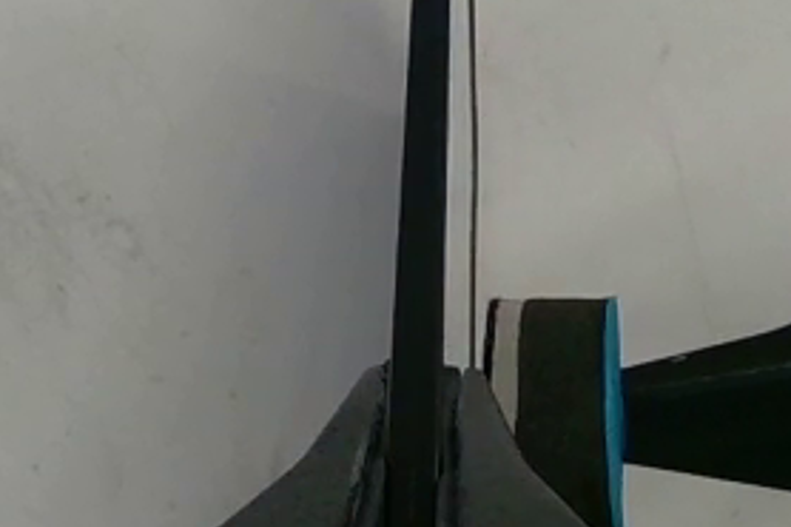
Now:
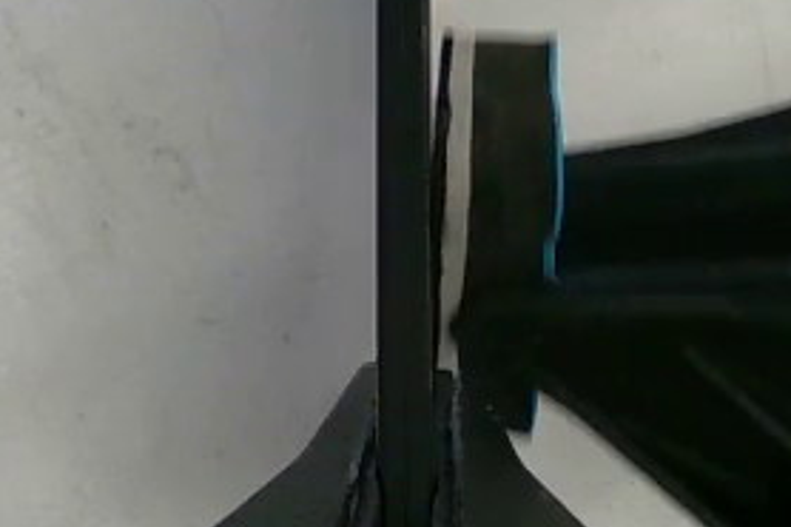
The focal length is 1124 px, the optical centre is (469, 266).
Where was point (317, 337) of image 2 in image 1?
[263, 395]
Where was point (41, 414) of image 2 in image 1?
out of view
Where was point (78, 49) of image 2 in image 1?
[35, 132]
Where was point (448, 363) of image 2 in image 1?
moved
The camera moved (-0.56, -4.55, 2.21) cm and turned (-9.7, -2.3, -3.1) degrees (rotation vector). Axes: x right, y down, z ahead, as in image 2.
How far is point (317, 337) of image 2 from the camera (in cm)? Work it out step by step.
Same point in image 1: (263, 395)
Lens distortion: small
Corrected for the turn = (263, 395) rotated by (9.7, 2.3, 3.1) degrees = (309, 194)
Disparity in y = 194 - 337 = -143 px
Pixels from centre = 194 - 266 = -72 px
Depth = (focal length * move down - pixels from centre * move ahead) / disparity = (1124 * (-4.55) - (-72) * 2.21) / (-143) = (-5114.2 - (-159.12)) / (-143) = -4955.08 / (-143) = 34.7 cm
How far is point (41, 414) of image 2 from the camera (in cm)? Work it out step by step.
Same point in image 1: out of view, so can't triangulate
Estimated depth ≈ 30.6 cm
